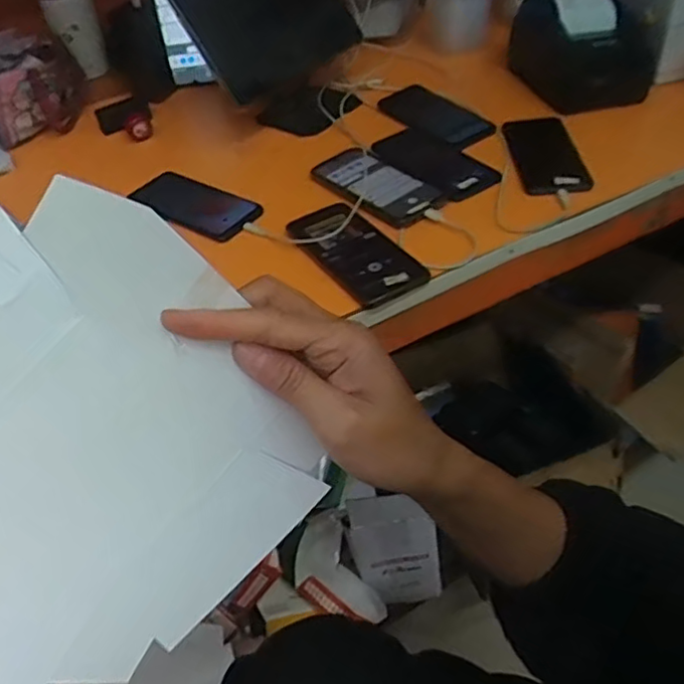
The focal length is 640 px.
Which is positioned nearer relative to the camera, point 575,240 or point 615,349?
point 575,240

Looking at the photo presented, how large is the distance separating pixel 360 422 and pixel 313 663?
0.982 feet

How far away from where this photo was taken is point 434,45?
1.036 metres

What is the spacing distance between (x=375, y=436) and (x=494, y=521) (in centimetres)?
10.1

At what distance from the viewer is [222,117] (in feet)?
2.971

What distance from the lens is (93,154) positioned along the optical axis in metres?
0.865

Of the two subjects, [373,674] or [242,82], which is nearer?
[373,674]

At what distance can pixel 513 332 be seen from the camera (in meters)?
1.108

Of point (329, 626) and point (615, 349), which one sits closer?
point (329, 626)

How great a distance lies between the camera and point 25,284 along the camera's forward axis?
237 mm

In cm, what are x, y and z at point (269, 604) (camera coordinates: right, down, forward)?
(-11.3, 40.6, 99.6)

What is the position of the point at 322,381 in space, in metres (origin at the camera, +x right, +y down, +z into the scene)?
(-0.008, 0.017, 0.278)

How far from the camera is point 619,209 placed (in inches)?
30.13

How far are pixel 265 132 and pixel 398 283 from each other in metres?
0.391

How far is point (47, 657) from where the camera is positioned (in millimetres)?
282

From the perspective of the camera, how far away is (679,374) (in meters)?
1.125

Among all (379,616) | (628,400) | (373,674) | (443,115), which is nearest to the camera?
(373,674)

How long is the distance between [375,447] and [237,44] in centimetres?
76.7

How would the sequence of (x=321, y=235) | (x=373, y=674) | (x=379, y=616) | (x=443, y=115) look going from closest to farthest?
(x=373, y=674), (x=321, y=235), (x=443, y=115), (x=379, y=616)

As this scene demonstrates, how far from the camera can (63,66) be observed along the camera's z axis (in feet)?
3.015

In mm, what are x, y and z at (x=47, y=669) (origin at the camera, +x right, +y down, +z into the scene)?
(-129, 143, 282)

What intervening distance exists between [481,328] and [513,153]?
41.3 cm

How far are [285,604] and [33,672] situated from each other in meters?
0.771
